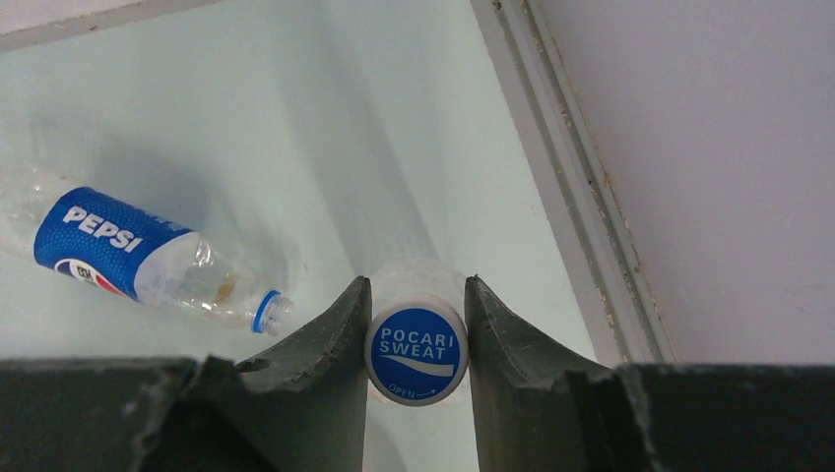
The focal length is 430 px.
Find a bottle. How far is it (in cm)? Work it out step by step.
Position in the image: (96, 240)
Opposite edges: (123, 295), (154, 215)
Size in the image = √((154 - 123)² + (295 - 215)²) = 86 px
Physical size ≈ 5.6 cm
Distance = focal length · physical size / size in the image = 430 · 5.6 / 86 = 28.0 cm
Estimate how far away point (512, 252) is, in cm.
33.3
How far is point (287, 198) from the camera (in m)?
0.337
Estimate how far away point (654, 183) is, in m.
0.320
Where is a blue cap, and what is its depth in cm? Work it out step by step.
Position in the image: (416, 339)
Opposite edges: (410, 296), (421, 405)
Size in the image = √((421 - 410)² + (405 - 296)²) = 110 px
Physical size ≈ 2.9 cm
Distance = focal length · physical size / size in the image = 430 · 2.9 / 110 = 11.3 cm
